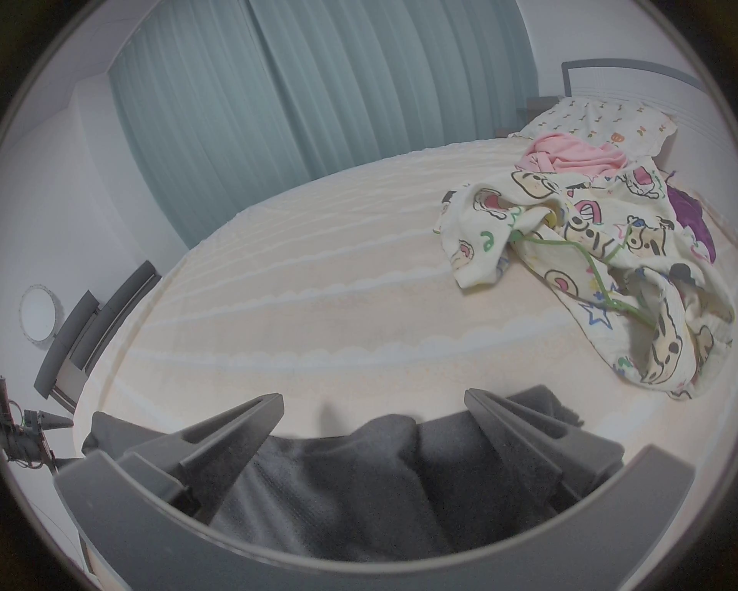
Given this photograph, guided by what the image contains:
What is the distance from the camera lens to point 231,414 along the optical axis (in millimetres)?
61

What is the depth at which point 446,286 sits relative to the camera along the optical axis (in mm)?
155

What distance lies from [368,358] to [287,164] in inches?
60.03

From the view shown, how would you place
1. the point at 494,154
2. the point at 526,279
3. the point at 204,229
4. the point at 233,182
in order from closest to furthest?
the point at 526,279 → the point at 494,154 → the point at 233,182 → the point at 204,229

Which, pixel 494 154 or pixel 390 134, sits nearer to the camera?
pixel 494 154

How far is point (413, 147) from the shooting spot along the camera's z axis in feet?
3.491

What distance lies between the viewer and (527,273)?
0.445ft

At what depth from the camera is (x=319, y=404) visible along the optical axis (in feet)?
0.373

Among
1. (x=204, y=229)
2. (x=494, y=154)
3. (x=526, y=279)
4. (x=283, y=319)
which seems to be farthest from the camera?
(x=204, y=229)

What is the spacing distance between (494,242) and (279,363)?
0.184 metres

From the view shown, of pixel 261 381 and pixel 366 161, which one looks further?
pixel 366 161

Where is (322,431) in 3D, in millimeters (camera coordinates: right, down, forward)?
(-26, 79, 100)

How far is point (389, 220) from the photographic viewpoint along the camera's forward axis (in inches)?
10.91

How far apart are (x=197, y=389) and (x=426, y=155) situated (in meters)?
0.900

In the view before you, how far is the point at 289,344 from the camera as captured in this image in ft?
0.517

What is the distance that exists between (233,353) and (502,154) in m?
0.780

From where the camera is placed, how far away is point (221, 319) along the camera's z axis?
22.2 centimetres

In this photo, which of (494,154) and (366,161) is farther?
(366,161)

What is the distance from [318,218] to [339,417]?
1.218 ft

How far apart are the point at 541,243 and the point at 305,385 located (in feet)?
0.627

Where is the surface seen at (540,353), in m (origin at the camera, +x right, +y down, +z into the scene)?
(0.102, 0.034, 0.093)

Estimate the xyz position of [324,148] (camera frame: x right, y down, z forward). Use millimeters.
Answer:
(-288, -957, 1103)

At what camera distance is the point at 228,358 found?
0.166m
